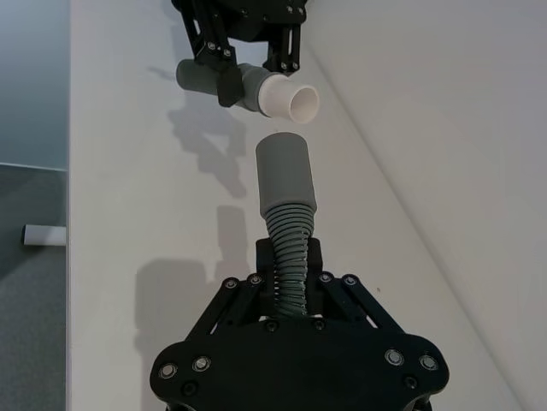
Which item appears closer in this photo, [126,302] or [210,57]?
[210,57]

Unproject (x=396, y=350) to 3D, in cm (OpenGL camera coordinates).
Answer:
(4.0, -4.8, -11.0)

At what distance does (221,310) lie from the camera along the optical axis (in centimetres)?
13.1

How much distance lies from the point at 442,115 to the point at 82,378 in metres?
0.52

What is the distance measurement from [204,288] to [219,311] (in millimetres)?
158

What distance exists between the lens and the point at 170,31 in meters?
0.48

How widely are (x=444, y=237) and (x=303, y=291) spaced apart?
413 millimetres

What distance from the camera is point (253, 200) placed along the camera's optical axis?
362mm

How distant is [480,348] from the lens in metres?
0.38

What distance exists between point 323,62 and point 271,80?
1.824 feet

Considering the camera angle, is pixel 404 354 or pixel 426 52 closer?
pixel 404 354

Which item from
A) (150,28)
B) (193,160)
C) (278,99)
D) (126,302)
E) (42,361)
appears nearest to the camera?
(278,99)

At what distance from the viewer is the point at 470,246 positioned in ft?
1.50

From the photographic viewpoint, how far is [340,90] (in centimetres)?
65.9

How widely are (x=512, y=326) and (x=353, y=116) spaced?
38.3cm

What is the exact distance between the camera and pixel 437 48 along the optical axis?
1.611 ft

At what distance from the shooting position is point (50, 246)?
89.7 cm

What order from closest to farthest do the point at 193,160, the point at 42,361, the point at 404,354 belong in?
the point at 404,354 → the point at 193,160 → the point at 42,361

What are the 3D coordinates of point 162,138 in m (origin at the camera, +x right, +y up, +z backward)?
(-0.119, 0.071, -0.356)

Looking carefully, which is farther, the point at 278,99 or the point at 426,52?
the point at 426,52

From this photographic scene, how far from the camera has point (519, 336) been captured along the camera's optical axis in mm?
409

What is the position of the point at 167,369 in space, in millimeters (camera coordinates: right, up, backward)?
(-32, -49, -100)

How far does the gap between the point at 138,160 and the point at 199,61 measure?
164 millimetres
